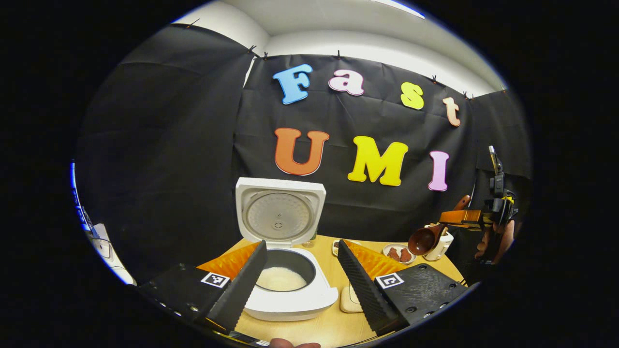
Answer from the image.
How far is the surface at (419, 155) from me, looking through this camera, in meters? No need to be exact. 0.73
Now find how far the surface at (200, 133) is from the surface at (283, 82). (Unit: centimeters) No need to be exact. 60
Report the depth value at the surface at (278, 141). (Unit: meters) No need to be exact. 0.83
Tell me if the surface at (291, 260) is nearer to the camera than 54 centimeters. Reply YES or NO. YES
